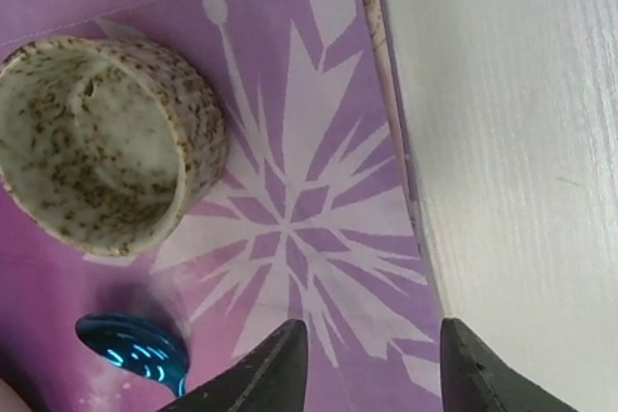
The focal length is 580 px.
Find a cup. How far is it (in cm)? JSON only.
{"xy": [108, 134], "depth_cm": 21.8}
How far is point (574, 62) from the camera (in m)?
0.19
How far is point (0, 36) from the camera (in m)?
0.21
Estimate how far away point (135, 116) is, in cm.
21.2
